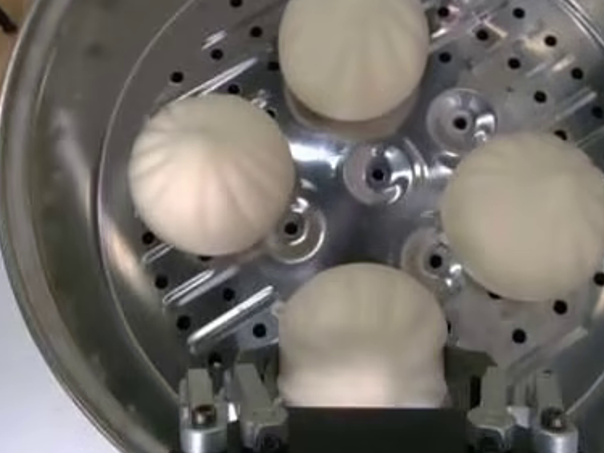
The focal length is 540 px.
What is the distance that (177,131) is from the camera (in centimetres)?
23.5

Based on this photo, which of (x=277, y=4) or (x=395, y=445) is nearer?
(x=395, y=445)

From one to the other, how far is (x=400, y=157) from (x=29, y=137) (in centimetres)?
16.5

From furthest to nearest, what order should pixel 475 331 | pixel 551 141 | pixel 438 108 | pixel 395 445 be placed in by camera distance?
pixel 438 108
pixel 475 331
pixel 551 141
pixel 395 445

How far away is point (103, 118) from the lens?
270 mm

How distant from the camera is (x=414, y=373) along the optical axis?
22.2 centimetres

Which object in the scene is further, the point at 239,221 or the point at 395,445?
the point at 239,221

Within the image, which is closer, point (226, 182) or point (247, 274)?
point (226, 182)

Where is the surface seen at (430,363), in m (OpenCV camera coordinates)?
(0.055, 0.058, 0.224)

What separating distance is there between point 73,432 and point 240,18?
0.310 meters

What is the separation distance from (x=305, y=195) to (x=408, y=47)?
0.282 feet

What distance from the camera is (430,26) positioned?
279 millimetres

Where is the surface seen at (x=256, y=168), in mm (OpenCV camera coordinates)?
(-19, -25, 236)

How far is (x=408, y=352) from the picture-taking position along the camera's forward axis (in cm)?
22.3

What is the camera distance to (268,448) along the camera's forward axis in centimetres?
14.9

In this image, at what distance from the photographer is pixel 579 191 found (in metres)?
0.209

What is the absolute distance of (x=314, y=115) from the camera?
0.276 metres

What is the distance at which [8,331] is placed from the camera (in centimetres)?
41.7

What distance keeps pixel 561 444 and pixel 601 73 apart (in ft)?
0.644

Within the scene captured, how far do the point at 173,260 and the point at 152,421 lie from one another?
7.5 centimetres

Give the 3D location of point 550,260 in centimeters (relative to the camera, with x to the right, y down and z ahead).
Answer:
(10.2, 1.4, 21.2)

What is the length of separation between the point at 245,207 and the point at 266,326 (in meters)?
0.059

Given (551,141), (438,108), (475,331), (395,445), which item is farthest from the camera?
(438,108)
